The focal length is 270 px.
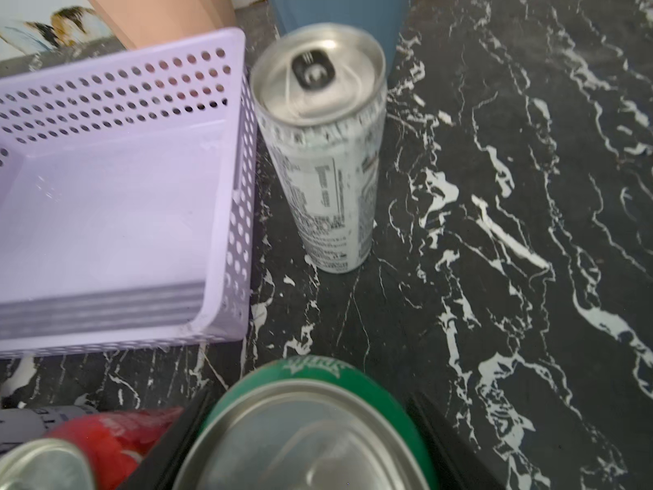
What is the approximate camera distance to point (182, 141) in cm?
31.3

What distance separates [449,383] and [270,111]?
19.3 centimetres

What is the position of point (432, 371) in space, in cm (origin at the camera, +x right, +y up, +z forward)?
(7.3, -8.3, 19.6)

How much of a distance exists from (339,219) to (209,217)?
0.167m

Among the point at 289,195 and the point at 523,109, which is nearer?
the point at 289,195

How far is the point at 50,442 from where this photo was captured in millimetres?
95

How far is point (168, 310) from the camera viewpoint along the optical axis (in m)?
0.233

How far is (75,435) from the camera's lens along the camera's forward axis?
9.9 cm

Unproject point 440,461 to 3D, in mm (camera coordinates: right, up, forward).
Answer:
(29, -51, 71)

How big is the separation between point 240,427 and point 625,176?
329 millimetres

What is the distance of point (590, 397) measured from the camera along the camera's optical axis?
7.18 inches

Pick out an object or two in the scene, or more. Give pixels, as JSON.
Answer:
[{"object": "green can", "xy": [299, 433]}]

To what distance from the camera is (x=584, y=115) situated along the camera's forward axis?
0.877ft

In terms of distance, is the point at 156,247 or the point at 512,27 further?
the point at 512,27

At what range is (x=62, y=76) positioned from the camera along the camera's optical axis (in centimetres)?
26.4

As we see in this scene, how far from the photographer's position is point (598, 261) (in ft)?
0.703

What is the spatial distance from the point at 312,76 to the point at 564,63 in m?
0.326

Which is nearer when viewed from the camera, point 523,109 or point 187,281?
point 187,281
